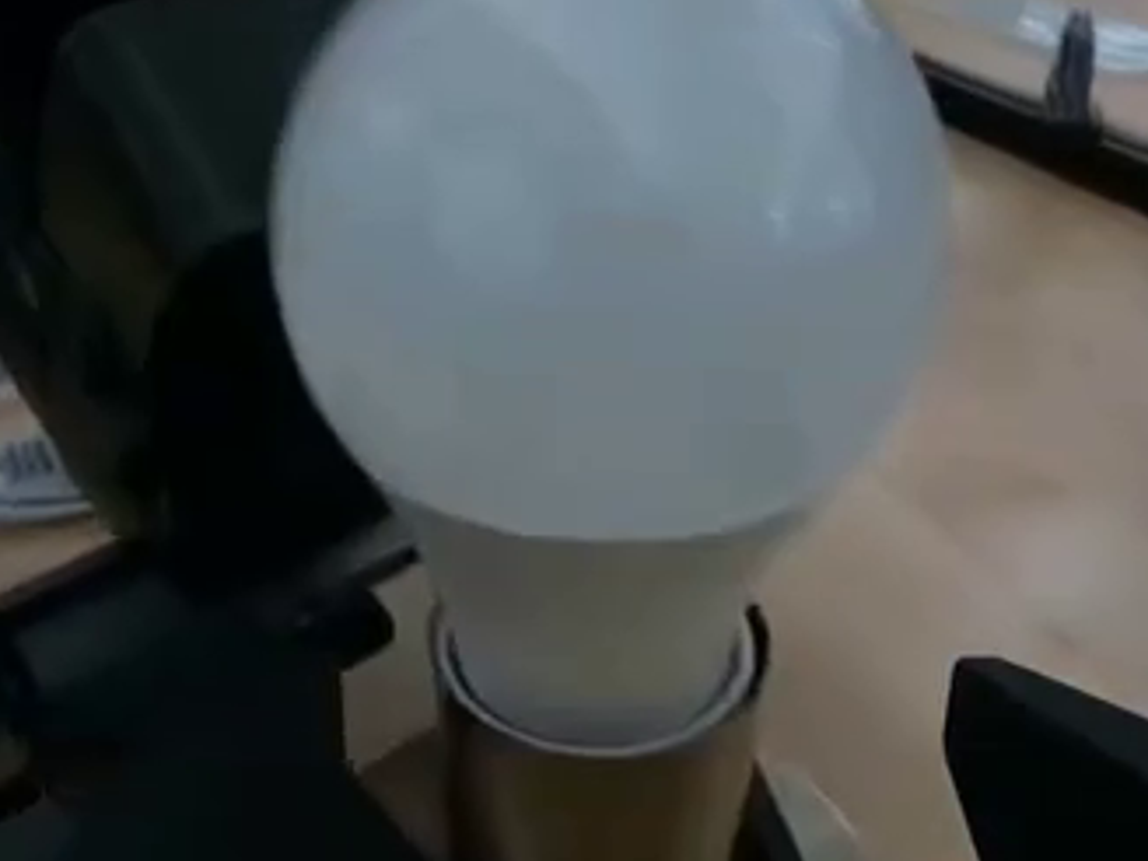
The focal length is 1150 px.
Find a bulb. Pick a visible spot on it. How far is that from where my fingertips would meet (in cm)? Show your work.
Where the fingertips would meet: at (636, 695), depth: about 10.9 cm
Bulb: at (610, 176), depth: about 8.6 cm
Forward = object depth - fingertip depth = 8.6 - 10.9 = -2.3 cm
Right of the fingertips: about -0.4 cm
Down from the fingertips: about -4.3 cm
Distance = sqrt(forward^2 + right^2 + down^2) = sqrt((-2.3)^2 + (-0.4)^2 + (-4.3)^2) = 4.9 cm
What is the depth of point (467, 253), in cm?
8.8
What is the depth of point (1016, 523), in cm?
28.3
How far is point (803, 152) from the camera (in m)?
0.09
